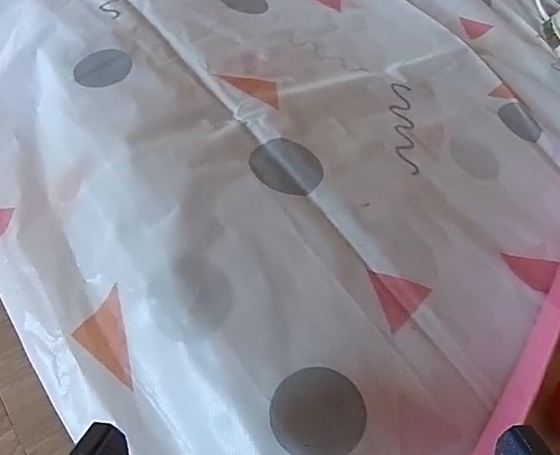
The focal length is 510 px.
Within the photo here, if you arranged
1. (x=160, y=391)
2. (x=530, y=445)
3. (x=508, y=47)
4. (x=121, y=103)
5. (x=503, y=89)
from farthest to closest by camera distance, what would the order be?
(x=508, y=47) > (x=503, y=89) > (x=121, y=103) > (x=160, y=391) > (x=530, y=445)

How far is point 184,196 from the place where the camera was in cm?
18.7

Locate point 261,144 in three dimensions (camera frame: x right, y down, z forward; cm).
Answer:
(-0.8, -3.5, 21.3)

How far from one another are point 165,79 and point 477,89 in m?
0.188

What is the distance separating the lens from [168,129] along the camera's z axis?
0.205m

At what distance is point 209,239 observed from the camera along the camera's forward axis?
0.588 ft

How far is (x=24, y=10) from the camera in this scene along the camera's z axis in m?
0.243

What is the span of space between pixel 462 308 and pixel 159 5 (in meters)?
0.224

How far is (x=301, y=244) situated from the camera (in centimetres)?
18.6

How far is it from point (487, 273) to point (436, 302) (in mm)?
35

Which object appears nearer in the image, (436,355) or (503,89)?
(436,355)

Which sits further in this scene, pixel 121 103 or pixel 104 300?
pixel 121 103

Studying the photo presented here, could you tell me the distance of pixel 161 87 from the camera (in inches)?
8.66

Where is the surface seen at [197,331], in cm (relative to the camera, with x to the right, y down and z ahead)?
(-2.7, 3.3, 16.2)

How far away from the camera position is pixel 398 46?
0.298 m

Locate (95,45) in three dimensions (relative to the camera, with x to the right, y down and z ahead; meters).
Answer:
(-0.091, -0.092, 0.230)

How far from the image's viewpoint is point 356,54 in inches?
11.11

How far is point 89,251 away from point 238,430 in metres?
0.085

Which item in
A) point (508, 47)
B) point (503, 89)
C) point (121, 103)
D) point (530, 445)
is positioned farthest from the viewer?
point (508, 47)

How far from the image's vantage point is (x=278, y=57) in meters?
0.259

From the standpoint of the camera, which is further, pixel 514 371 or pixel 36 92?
pixel 36 92

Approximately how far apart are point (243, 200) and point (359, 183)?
0.053 metres

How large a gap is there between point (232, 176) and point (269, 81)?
0.069 m
